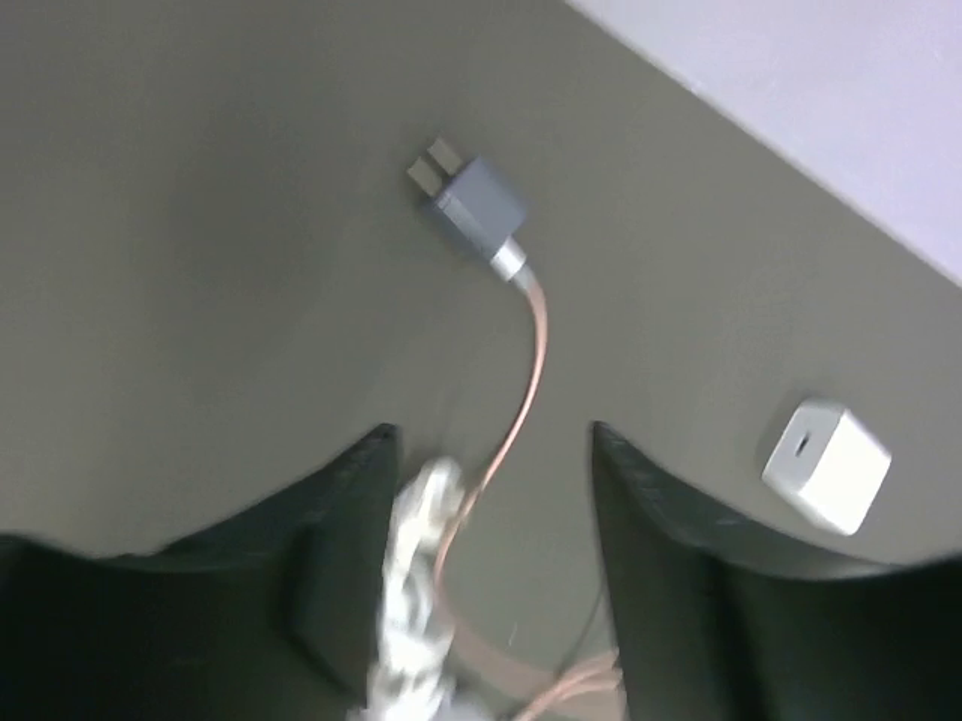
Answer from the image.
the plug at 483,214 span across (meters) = 0.03
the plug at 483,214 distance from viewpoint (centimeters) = 24
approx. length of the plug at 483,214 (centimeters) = 7
